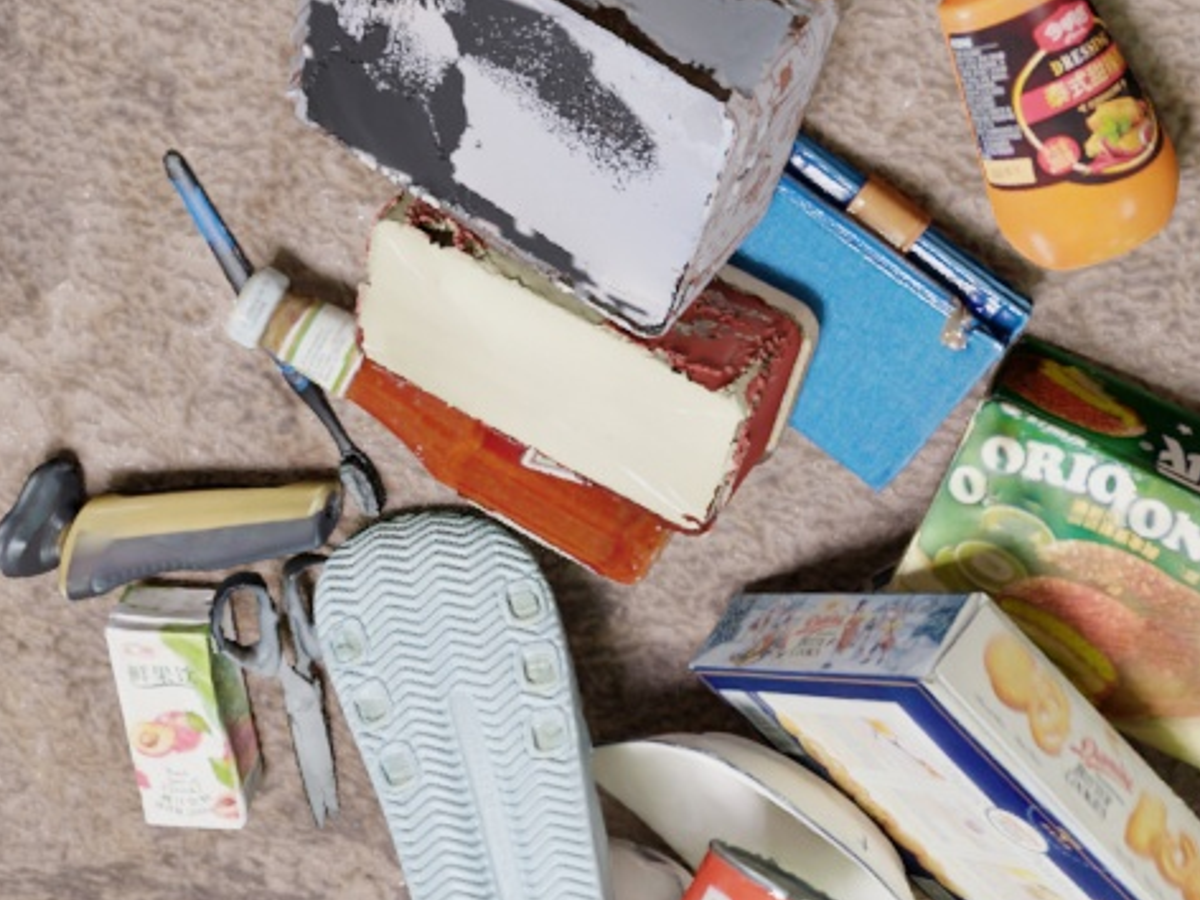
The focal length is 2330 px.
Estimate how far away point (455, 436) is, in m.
0.952
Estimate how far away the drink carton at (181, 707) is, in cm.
112.5
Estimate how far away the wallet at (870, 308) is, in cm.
91.0
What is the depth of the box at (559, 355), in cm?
90.5
